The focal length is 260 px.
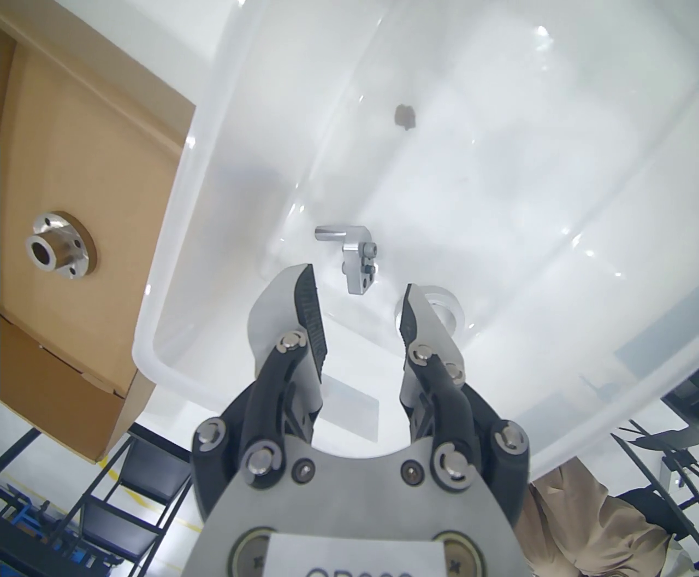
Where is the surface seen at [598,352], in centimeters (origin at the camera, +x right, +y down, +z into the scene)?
(20.4, 5.0, 19.6)

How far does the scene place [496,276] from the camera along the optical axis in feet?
0.59

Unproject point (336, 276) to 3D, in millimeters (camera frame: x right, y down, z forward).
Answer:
(-5, -10, 195)

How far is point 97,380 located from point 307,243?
0.29 meters

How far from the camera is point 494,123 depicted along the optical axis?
0.469 feet

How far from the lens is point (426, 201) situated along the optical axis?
16.6 centimetres

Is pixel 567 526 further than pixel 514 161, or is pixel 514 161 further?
pixel 567 526

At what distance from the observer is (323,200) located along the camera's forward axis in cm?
17.3

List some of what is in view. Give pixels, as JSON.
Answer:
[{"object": "clear plastic bin", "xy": [180, 180]}, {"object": "silver ring", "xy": [443, 316]}, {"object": "small silver bracket", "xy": [356, 260]}]

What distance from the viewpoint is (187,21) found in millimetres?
143

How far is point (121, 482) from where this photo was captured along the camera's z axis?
1.58 metres

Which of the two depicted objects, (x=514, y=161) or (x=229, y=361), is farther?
(x=229, y=361)

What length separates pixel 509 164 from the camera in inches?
5.96

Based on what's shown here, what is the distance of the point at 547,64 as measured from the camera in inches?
5.02

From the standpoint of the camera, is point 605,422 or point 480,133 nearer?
point 605,422

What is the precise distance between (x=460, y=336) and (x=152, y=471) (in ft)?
6.80

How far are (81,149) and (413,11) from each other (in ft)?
0.74

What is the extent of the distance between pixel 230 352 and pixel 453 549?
211 millimetres
